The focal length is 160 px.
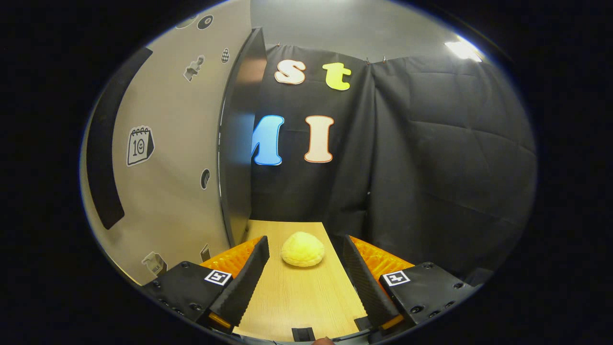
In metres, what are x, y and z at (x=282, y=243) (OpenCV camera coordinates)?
(-0.102, 0.318, 0.576)

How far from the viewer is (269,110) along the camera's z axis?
0.777 meters

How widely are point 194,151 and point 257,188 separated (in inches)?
24.79

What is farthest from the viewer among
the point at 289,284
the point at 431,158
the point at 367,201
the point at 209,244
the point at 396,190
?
the point at 367,201

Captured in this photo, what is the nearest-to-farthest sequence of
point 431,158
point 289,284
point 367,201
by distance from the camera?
1. point 289,284
2. point 431,158
3. point 367,201

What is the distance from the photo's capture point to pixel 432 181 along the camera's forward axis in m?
0.531

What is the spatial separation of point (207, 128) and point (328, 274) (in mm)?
553

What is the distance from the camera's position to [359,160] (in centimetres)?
84.5

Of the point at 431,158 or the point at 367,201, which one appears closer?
the point at 431,158

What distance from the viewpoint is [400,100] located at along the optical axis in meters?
0.655

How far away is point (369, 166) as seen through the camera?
820 mm

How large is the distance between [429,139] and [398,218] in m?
0.473

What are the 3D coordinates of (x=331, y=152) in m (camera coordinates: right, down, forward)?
(0.141, -0.155, 0.873)

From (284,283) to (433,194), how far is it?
715 mm

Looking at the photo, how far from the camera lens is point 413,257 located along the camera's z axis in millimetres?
539

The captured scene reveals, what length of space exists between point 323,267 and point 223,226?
13.81 inches

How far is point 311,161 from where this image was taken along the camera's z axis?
86.3 cm

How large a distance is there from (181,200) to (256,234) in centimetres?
51.5

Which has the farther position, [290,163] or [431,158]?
[290,163]

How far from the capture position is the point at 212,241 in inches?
10.54

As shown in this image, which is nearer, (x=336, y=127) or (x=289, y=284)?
(x=289, y=284)

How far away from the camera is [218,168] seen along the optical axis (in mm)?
314

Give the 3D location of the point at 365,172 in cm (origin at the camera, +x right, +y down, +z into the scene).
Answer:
(32.9, -2.2, 83.0)
